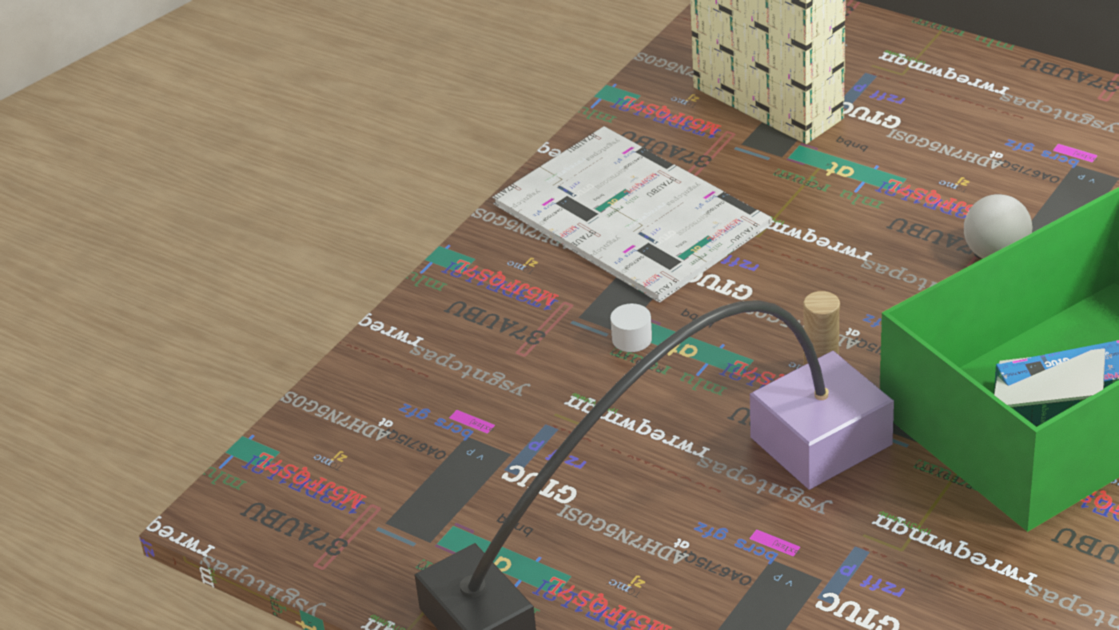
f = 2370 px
how far between the ball @ <995, 224> and the cylinder @ <822, 322>
(A) 0.16 m
(B) 0.24 m
(C) 0.35 m
(B)
Between point <517, 470> and the tile @ <1057, 382>, what's the distance?
(A) 0.50 m
(B) 0.24 m
(C) 1.01 m
(A)
Estimate the real-world distance between the book @ <632, 213> and point <105, 34>.
(A) 3.72 m
(B) 2.20 m
(C) 6.27 m
(B)
